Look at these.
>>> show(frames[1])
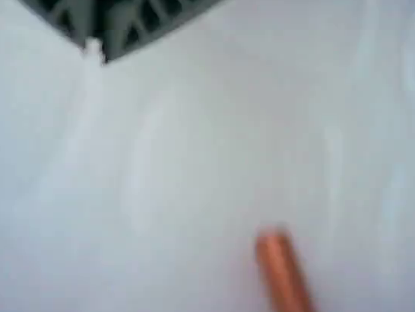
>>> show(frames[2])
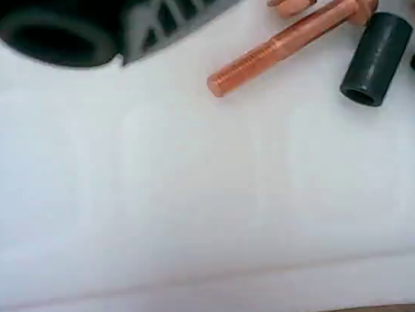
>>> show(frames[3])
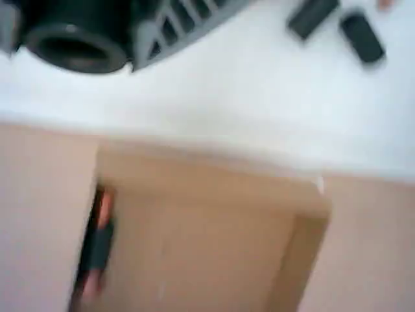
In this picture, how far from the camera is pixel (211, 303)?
317 mm
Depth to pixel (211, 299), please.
318 mm
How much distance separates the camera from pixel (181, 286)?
320 mm
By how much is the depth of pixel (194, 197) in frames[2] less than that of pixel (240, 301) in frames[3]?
72 mm
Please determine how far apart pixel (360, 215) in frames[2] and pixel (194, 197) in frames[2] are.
109 mm
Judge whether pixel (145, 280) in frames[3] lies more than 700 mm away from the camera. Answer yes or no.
No
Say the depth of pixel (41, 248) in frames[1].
227 mm
